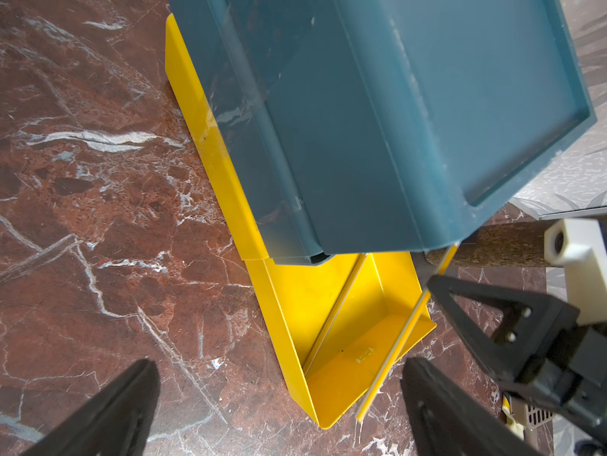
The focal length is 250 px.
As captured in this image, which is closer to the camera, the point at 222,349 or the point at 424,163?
the point at 424,163

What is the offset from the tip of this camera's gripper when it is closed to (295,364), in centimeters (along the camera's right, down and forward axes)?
(0.0, 7.1, 14.6)

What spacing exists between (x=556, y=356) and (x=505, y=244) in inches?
7.12

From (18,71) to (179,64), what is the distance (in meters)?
0.139

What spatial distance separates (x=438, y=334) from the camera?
0.434 metres

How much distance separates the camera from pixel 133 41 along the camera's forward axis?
0.246m

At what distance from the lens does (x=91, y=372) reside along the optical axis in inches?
7.80

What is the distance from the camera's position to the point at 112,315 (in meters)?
0.211

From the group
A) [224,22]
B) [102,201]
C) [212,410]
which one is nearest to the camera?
[224,22]

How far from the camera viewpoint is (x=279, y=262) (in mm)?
200

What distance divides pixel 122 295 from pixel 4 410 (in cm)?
10.3

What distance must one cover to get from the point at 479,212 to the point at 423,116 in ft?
0.122

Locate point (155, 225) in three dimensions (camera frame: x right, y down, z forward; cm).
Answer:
(-14.6, -0.2, 23.7)

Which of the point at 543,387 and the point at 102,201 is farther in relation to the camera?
the point at 102,201

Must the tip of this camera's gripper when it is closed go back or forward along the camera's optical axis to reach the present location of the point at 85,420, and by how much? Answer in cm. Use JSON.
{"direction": "back", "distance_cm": 3.5}

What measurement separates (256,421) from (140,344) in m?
0.143

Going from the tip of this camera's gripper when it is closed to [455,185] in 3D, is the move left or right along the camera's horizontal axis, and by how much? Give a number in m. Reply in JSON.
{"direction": "right", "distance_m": 0.059}

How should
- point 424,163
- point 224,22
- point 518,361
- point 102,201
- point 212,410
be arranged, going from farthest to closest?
point 212,410
point 102,201
point 518,361
point 224,22
point 424,163

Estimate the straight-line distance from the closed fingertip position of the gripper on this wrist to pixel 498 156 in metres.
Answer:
0.121

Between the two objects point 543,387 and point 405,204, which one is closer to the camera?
point 405,204

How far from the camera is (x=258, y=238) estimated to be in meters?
0.212

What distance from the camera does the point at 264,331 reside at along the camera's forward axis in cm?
28.3

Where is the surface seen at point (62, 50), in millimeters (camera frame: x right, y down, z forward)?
(-222, -153, 213)

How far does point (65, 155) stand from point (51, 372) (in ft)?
0.558

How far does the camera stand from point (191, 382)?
0.780ft

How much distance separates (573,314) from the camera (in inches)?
7.89

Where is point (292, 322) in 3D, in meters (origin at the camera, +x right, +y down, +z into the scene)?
(-0.014, 0.103, 0.297)
